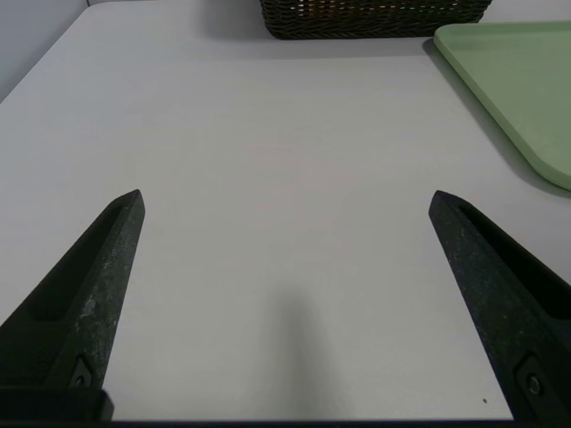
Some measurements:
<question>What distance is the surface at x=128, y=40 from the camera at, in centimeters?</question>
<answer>43.6 cm</answer>
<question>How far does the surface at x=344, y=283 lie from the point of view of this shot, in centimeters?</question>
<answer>21.2 cm</answer>
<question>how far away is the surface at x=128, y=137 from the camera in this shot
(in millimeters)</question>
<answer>302 mm</answer>
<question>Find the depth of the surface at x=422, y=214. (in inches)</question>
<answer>9.8 in</answer>
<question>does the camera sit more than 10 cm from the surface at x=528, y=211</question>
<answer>Yep</answer>
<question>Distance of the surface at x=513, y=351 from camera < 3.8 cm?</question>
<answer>Nope</answer>
